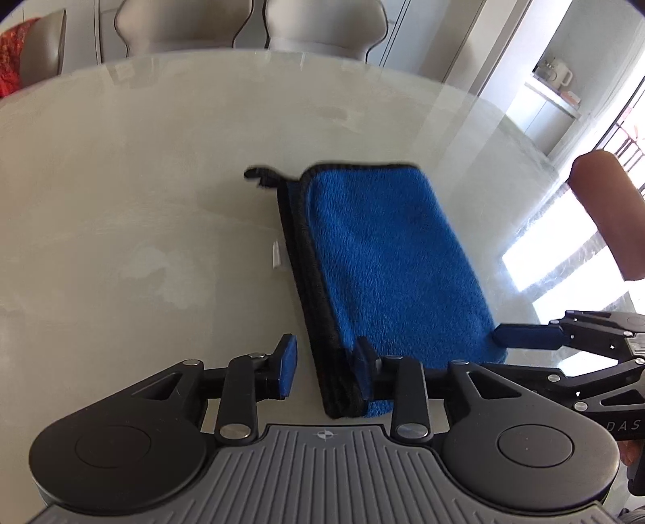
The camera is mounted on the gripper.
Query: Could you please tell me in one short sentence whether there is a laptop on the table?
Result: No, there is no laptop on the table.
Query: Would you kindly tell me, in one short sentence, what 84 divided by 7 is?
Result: 84 divided by 7 is 12.
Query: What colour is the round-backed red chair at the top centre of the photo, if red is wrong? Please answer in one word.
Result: Grey
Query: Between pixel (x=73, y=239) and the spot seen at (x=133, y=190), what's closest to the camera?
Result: I'd say pixel (x=73, y=239).
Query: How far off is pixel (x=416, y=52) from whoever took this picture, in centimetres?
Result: 110.3 cm from the camera.
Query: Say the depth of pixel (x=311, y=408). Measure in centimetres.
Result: The depth is 16.2 cm.
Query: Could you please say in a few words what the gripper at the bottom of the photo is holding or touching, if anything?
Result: Touching a folded blue cloth
